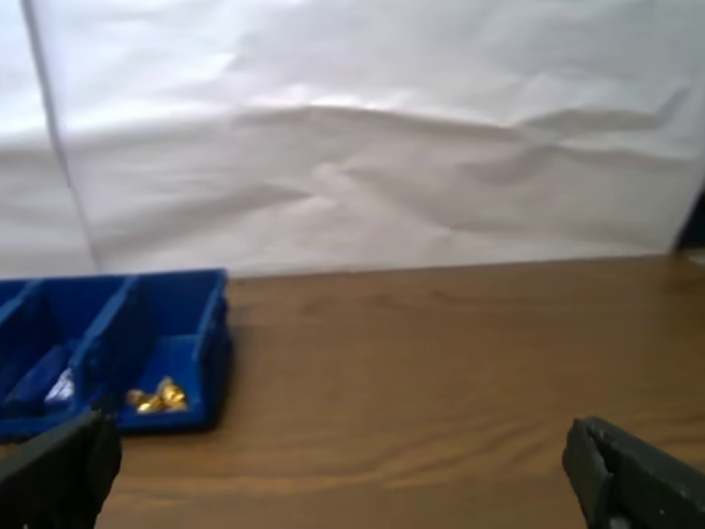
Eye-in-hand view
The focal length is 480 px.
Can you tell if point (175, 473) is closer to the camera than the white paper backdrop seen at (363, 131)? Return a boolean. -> True
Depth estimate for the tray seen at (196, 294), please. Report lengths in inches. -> Its depth is about 20.3 inches.
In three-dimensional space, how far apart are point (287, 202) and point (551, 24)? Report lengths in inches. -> I'd say 14.6 inches.
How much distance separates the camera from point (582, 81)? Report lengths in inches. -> About 22.5 inches from the camera.
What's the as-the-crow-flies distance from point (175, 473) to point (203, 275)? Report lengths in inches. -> Somewhere around 8.0 inches.
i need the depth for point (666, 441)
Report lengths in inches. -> It's 15.4 inches away.
